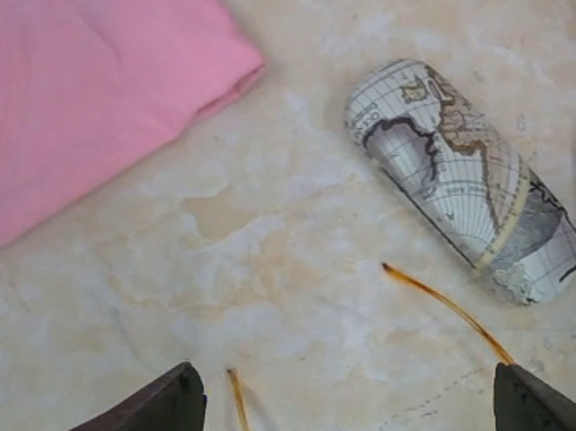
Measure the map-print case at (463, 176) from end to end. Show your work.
True size ≈ 15.4 cm
Edges: (368, 77), (567, 284)
Size in the image = √((567 − 368)² + (284 − 77)²) = 287 px
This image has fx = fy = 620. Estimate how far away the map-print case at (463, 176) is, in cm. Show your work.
Depth = focal length × true size / size in the image = 620 × 15.4 / 287 = 33.3 cm
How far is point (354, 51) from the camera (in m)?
0.364
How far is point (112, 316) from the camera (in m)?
0.332
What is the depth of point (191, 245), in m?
0.341
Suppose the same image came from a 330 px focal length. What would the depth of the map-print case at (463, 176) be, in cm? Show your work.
Depth = focal length × true size / size in the image = 330 × 15.4 / 287 = 17.7 cm
